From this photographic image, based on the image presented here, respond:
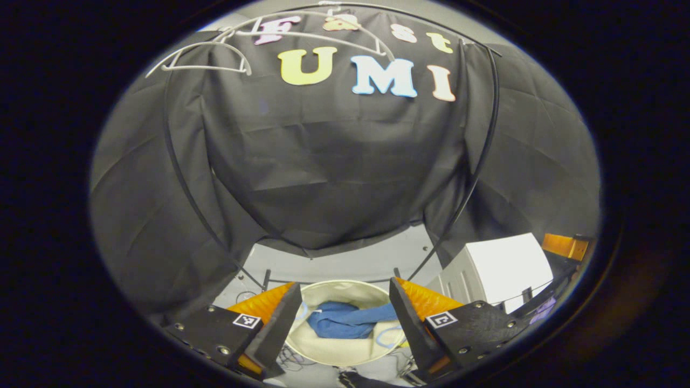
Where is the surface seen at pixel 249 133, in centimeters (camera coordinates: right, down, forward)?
(-52.9, -39.8, 79.6)

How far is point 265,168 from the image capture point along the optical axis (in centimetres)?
91.4

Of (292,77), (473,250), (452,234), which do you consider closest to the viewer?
(473,250)

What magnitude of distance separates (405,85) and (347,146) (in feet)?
1.830

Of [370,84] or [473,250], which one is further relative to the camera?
[370,84]

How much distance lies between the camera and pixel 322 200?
1.078m

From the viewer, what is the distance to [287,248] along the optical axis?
1.234 meters

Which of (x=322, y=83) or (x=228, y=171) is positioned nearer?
(x=322, y=83)

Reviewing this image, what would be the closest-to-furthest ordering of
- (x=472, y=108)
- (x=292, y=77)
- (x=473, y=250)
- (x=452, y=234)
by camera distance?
(x=473, y=250), (x=292, y=77), (x=472, y=108), (x=452, y=234)

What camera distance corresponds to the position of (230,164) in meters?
0.861

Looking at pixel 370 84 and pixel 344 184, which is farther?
pixel 344 184

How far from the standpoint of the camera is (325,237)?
4.039 feet

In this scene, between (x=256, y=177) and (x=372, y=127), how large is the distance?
0.753 m

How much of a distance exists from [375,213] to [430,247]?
2.037ft

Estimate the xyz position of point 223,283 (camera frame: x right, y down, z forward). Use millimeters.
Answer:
(-886, 719, 865)

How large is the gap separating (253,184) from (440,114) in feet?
4.302

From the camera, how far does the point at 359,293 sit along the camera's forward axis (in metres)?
0.564

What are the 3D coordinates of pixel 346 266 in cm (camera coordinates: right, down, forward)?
(1.4, 57.1, 114.4)

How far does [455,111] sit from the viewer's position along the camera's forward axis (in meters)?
0.888

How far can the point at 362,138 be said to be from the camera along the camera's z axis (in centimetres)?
90.5

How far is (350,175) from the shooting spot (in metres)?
1.015

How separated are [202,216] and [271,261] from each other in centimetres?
85.9

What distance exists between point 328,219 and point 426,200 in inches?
32.51
